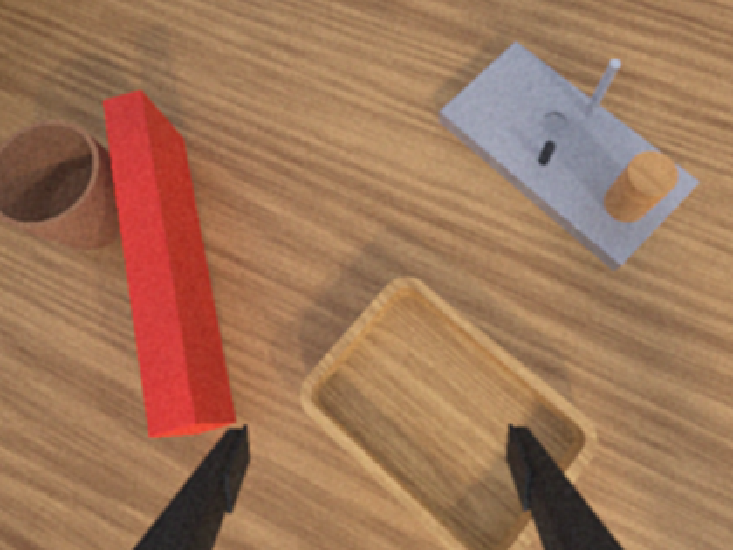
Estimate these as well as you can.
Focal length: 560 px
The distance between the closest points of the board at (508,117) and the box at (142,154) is 15.9cm.
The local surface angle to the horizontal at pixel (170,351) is 0°.
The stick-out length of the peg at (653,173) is 4.0cm.
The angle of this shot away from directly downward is 15°.
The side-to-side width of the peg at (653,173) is 2.4cm.
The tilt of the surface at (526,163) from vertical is 90°.
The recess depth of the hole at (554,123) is 0.3cm.
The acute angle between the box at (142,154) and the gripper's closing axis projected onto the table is 75°.
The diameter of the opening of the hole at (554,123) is 1.5cm.
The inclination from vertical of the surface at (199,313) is 0°.
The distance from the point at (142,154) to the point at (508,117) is 20.7cm.
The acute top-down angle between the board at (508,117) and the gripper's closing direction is 46°.
